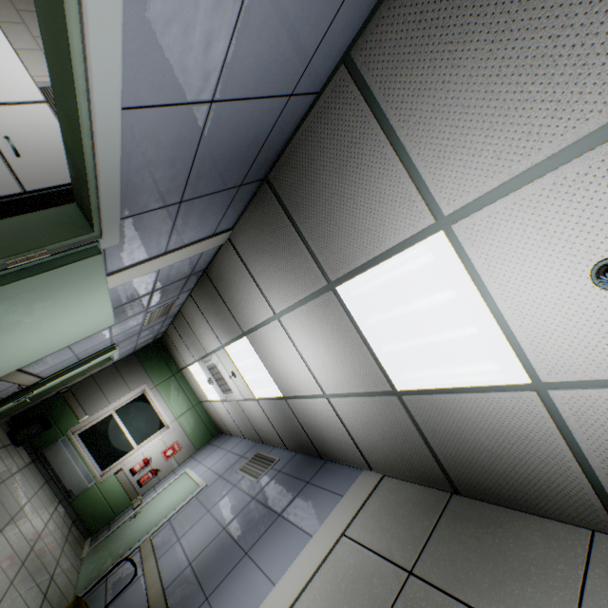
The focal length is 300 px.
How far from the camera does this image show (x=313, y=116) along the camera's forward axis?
1.82 metres

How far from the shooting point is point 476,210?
1.45 meters

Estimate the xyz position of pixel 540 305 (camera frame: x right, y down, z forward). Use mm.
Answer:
(1111, 7, 1431)

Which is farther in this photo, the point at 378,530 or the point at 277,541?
the point at 277,541

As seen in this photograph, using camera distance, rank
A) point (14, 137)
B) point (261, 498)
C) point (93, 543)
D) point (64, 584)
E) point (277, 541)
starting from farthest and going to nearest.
point (93, 543) > point (64, 584) > point (261, 498) > point (277, 541) > point (14, 137)

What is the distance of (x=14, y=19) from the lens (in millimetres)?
2508

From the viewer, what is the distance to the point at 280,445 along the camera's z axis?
5.08 metres

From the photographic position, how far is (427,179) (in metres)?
1.53

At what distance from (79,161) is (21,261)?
2.22 ft

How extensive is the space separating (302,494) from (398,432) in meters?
1.76

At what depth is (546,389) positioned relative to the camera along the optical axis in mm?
1602

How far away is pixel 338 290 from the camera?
7.74 feet

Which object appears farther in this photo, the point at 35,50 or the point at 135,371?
the point at 135,371

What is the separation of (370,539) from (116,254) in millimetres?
3046

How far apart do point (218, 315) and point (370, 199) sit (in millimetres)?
3175

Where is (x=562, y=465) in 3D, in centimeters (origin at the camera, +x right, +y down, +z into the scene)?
(146, 91, 171)

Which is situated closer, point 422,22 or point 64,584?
point 422,22

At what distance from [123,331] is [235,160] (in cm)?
388

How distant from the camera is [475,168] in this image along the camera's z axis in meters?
1.36

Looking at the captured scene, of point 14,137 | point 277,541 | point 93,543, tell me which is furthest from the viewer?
point 93,543

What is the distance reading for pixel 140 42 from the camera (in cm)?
94

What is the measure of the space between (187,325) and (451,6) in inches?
218

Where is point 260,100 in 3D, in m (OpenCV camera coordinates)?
(-0.22, -1.02, 1.52)
